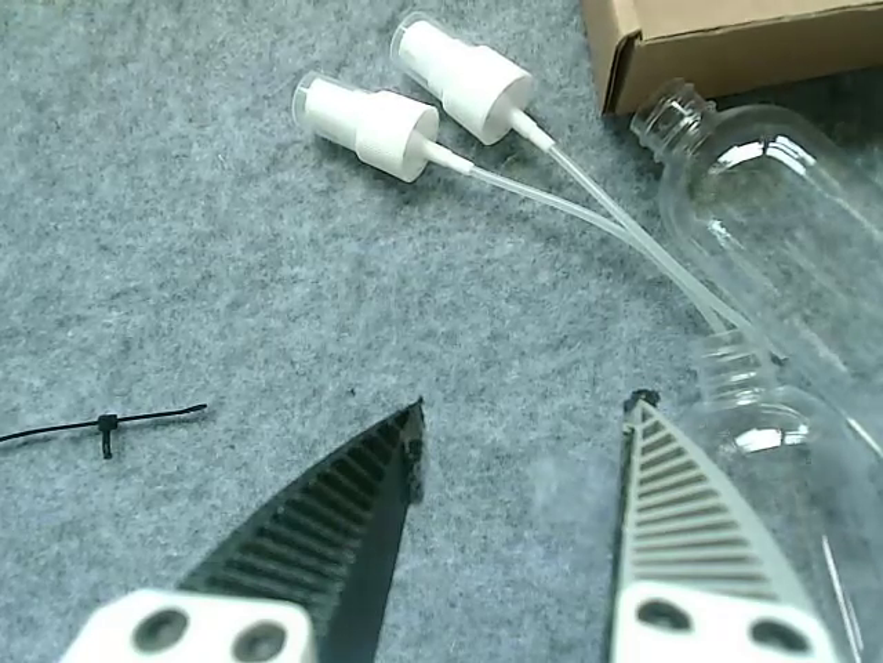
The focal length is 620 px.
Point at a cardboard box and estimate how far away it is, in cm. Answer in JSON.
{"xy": [727, 47], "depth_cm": 15.3}
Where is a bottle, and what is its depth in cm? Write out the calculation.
Pixel: (767, 210)
Opposite edges: (736, 307), (865, 177)
Apparent size = √((865 - 736)² + (307 - 177)²) = 183 px
True size ≈ 5.0 cm
Distance = focal length × true size / apparent size = 620 × 5.0 / 183 = 16.9 cm
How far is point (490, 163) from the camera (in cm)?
19.2
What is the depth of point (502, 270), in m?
0.19
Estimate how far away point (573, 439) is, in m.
0.18
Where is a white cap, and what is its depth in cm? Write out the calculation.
Pixel: (388, 127)
Opposite edges: (367, 162), (398, 95)
Apparent size = √((398 - 367)² + (162 - 95)²) = 74 px
True size ≈ 2.1 cm
Distance = focal length × true size / apparent size = 620 × 2.1 / 74 = 17.6 cm
